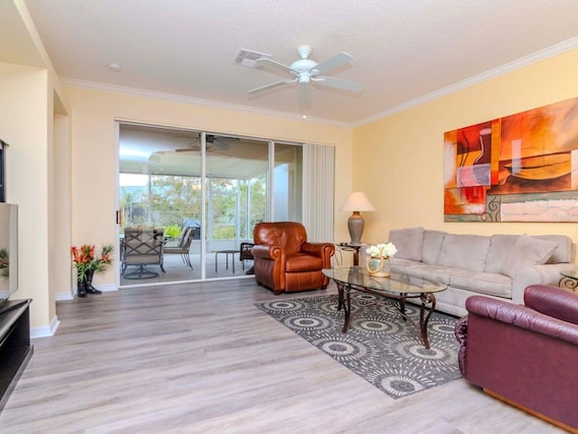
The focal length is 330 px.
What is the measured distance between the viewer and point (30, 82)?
2771mm

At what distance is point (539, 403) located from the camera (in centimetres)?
177

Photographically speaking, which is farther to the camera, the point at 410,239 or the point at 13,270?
the point at 410,239

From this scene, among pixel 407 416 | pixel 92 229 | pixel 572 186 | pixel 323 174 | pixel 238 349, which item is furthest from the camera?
pixel 323 174

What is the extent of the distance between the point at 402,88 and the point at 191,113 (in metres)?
3.08

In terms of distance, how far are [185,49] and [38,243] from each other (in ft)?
7.74

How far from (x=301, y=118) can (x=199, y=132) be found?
182 centimetres

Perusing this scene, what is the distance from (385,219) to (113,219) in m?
4.23

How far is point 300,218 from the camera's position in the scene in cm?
601

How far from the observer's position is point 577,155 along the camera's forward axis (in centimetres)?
326

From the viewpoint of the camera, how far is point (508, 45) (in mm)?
3349

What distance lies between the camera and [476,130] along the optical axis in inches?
162

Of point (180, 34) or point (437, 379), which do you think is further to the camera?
point (180, 34)

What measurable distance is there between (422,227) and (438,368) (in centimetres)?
275

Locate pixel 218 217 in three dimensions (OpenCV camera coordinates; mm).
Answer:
(-1179, -2, 5411)

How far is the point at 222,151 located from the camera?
539 centimetres

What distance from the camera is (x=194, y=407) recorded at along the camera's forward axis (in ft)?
6.11

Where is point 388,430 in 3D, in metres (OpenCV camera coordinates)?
(0.51, 1.11, 1.72)

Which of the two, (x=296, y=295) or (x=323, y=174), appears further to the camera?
(x=323, y=174)

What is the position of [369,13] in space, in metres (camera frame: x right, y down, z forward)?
(0.67, -1.71, 2.78)

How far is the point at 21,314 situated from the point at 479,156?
191 inches

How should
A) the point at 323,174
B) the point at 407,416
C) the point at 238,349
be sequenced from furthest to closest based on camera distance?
1. the point at 323,174
2. the point at 238,349
3. the point at 407,416

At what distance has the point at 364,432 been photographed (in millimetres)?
1696
